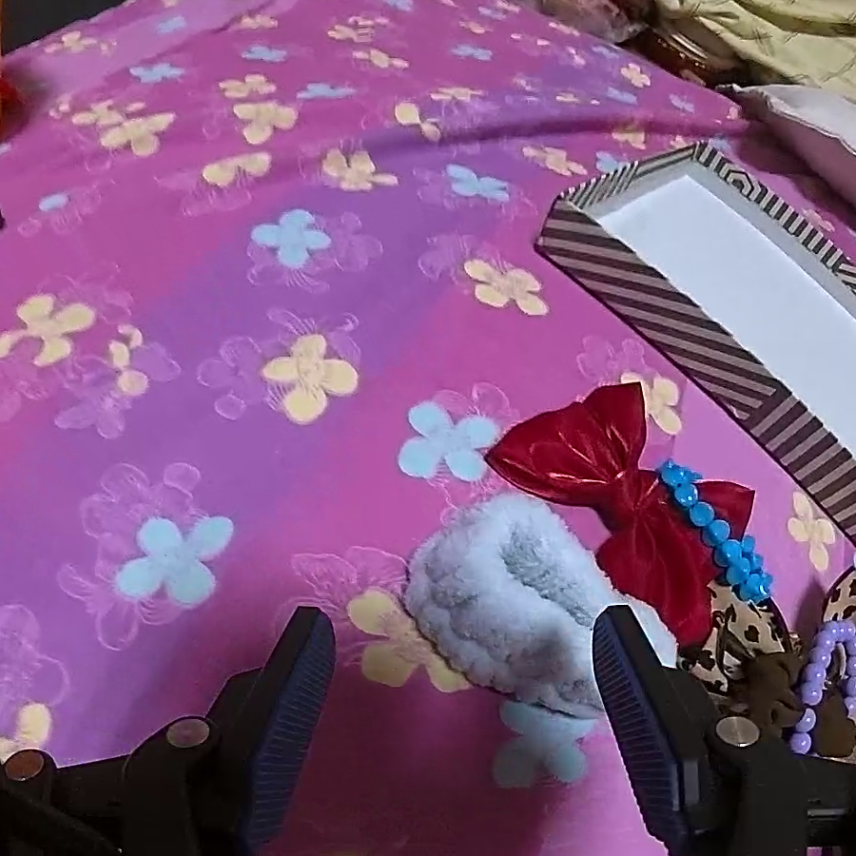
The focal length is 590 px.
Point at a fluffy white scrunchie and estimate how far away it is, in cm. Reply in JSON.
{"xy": [504, 587], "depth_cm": 15.4}
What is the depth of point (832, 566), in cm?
25.3
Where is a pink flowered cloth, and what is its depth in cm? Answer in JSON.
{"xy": [256, 317], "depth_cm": 23.2}
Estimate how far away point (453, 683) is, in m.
0.18
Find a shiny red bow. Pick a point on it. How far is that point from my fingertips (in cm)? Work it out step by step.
Where the fingertips would meet: at (465, 621), depth: about 13.1 cm
Shiny red bow: at (578, 454), depth: about 22.3 cm
Ahead = object depth - fingertip depth = 22.3 - 13.1 = 9.2 cm
Right of the fingertips: about 4.4 cm
Down from the fingertips: about -4.0 cm
Distance = sqrt(ahead^2 + right^2 + down^2) = sqrt(9.2^2 + 4.4^2 + (-4.0)^2) = 11.0 cm
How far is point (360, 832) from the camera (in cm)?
15.0
